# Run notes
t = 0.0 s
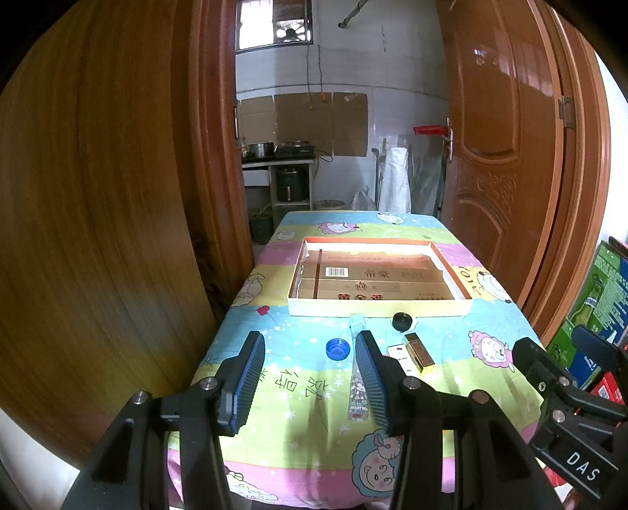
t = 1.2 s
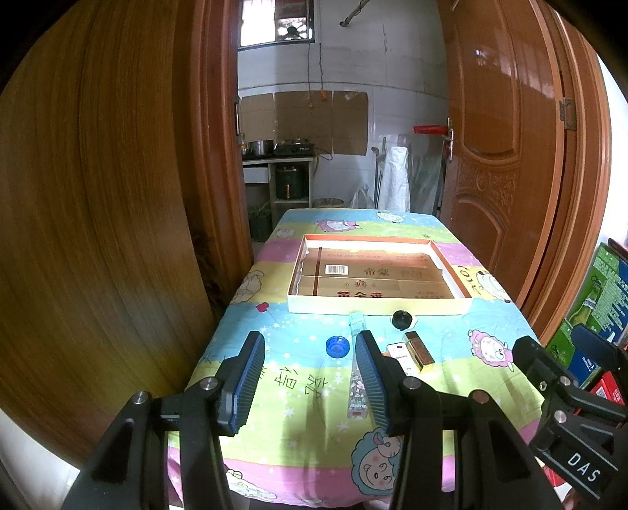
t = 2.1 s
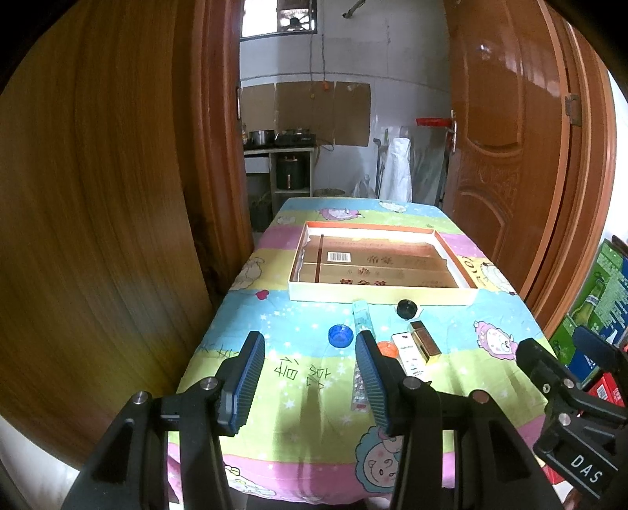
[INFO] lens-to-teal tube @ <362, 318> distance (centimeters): 30.7
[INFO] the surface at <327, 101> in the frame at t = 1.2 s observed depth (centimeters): 184.3
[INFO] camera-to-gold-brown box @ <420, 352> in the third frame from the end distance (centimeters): 26.8
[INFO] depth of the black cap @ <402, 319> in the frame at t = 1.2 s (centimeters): 32.8
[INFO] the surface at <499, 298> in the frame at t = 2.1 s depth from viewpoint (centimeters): 33.7
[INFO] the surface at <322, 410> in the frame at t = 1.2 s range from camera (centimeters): 22.6
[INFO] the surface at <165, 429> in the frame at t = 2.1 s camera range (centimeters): 6.1
